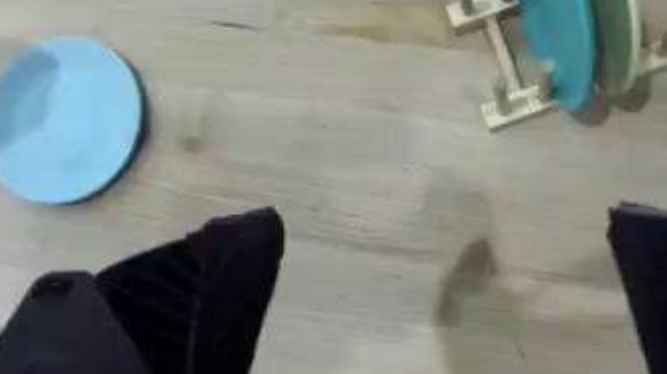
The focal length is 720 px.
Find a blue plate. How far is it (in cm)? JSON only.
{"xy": [63, 115], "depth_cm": 48.7}
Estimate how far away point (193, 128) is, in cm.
47.9
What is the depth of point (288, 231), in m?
0.460
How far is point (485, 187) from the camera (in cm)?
44.8
